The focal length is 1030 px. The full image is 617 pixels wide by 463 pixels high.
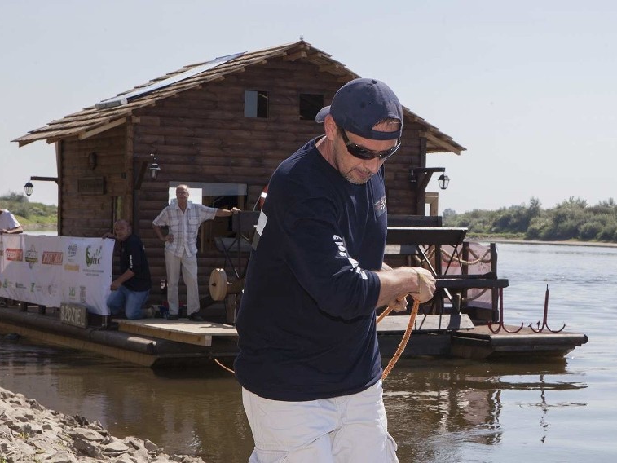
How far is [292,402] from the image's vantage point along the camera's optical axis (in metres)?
3.33

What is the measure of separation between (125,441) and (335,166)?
214 inches

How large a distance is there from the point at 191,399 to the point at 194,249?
3.89m

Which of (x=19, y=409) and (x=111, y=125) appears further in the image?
(x=111, y=125)

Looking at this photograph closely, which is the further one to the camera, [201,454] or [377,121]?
[201,454]

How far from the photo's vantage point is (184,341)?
12.9 meters

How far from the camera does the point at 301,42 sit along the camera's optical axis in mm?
17908

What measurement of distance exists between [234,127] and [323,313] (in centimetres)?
1467

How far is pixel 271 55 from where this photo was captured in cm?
1763

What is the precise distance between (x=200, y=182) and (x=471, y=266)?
486 centimetres

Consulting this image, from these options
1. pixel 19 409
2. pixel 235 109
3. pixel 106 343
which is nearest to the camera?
pixel 19 409

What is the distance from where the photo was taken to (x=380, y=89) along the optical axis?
3.32 m

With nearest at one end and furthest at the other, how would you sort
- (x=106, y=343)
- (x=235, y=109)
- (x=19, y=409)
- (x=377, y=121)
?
1. (x=377, y=121)
2. (x=19, y=409)
3. (x=106, y=343)
4. (x=235, y=109)

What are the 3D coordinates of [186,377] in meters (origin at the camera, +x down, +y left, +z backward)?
(1.87, 1.57, -13.20)

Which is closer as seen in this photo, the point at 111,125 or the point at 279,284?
the point at 279,284

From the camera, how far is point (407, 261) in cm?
1898

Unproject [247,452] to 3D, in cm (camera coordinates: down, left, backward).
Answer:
(193, 53, -900)

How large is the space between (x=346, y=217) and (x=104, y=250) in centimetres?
1104

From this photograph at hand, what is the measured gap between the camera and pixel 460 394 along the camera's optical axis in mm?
12507

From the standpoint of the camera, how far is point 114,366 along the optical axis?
13813mm

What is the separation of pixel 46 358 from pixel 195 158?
4.50m

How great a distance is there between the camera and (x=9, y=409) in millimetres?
7994

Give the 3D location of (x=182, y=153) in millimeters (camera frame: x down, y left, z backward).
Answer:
(-1304, 2103, -17270)
